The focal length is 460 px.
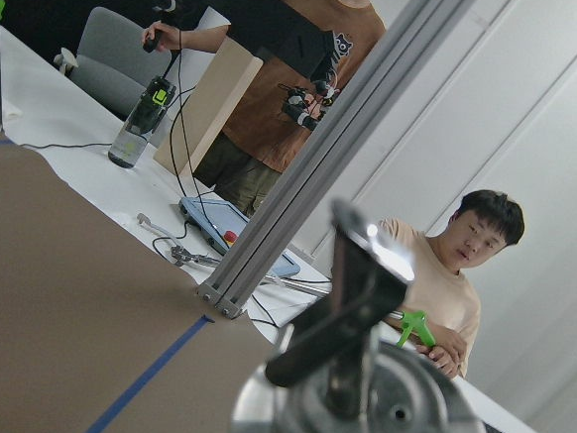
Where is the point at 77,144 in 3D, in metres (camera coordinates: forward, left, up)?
(1.089, 0.496, 0.171)

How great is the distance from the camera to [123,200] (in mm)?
993

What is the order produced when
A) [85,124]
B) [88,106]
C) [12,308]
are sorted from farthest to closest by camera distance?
[88,106]
[85,124]
[12,308]

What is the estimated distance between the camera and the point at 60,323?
18.18 inches

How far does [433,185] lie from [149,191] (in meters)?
1.730

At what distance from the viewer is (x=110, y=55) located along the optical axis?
2276 millimetres

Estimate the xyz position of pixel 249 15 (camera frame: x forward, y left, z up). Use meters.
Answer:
(1.205, 0.102, 0.526)

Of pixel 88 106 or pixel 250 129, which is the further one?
pixel 250 129

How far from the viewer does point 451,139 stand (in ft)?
7.793

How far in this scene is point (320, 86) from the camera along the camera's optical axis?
1.240 metres

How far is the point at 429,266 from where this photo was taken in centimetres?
147.0

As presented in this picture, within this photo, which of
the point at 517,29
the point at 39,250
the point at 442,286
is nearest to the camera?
the point at 39,250

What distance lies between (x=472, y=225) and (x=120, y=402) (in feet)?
4.142

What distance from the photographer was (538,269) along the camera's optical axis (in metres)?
2.378

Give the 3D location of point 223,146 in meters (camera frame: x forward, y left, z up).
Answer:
(1.631, 0.230, 0.250)

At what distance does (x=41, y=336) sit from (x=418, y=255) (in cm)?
123.7

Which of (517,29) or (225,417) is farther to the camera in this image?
(517,29)

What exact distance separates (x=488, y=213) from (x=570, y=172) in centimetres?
118.8

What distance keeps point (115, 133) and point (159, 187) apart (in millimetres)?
259

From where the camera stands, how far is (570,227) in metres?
2.312

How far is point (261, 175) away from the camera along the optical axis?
1.682 metres

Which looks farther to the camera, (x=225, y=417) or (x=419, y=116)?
(x=419, y=116)

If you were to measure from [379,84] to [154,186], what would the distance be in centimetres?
75.3
